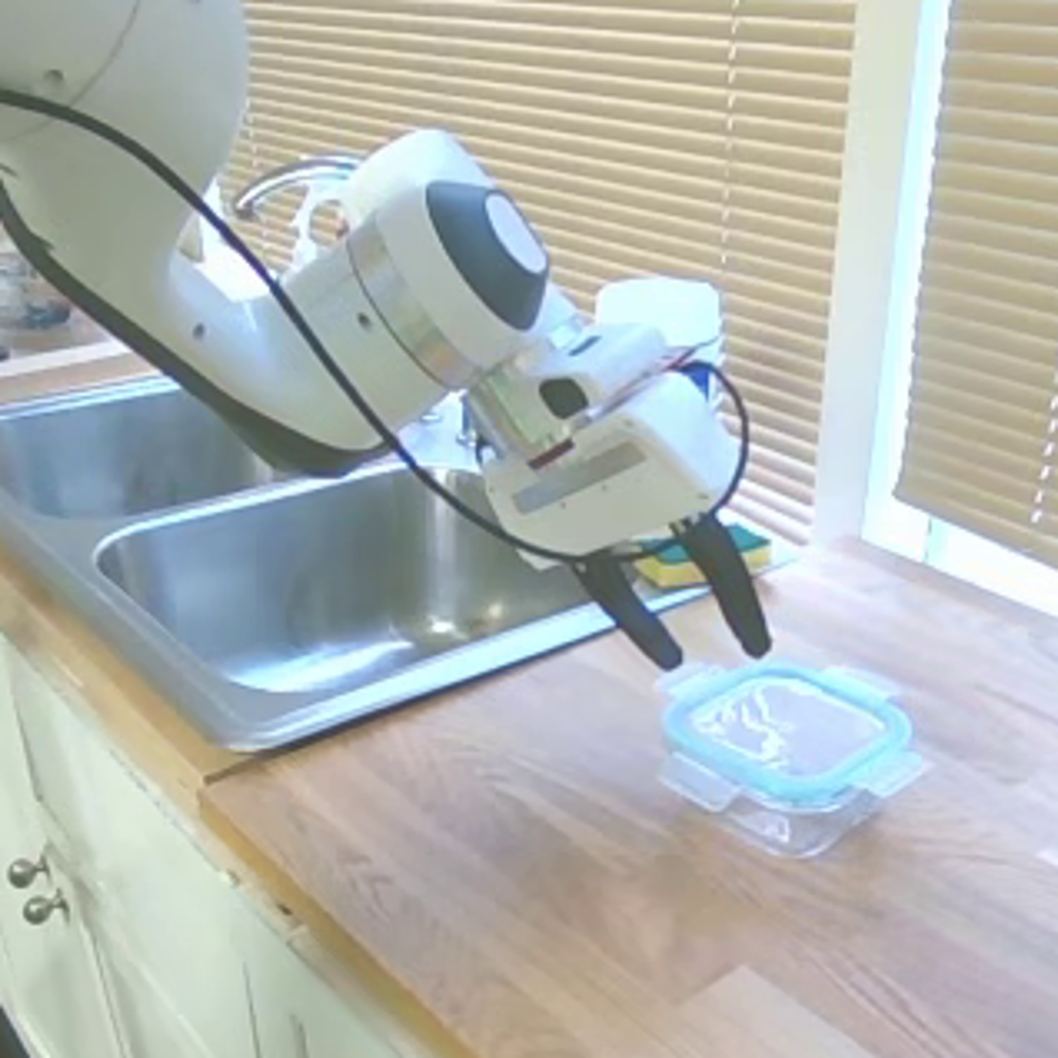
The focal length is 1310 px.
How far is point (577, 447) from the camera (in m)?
0.761
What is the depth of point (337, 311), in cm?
64.7
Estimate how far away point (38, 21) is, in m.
0.405
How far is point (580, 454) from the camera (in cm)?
76.8
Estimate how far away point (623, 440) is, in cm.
73.8
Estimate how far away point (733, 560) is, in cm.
77.6
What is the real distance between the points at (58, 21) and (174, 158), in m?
0.068
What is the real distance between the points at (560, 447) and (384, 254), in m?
0.165
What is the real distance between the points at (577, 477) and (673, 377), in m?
0.097
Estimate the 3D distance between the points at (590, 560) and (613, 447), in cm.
11.1
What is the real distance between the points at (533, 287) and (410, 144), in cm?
12.2
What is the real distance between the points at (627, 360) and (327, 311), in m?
0.161
